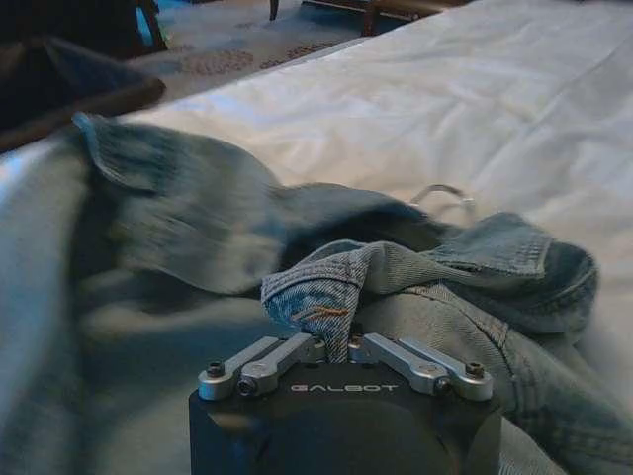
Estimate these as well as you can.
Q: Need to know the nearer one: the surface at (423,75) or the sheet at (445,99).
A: sheet at (445,99)
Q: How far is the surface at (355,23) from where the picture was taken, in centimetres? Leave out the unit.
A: 329.0
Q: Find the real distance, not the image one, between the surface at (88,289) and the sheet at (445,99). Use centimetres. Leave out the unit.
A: 53.5
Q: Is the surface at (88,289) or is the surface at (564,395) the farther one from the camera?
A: surface at (88,289)
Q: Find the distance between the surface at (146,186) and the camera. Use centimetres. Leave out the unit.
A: 30.9
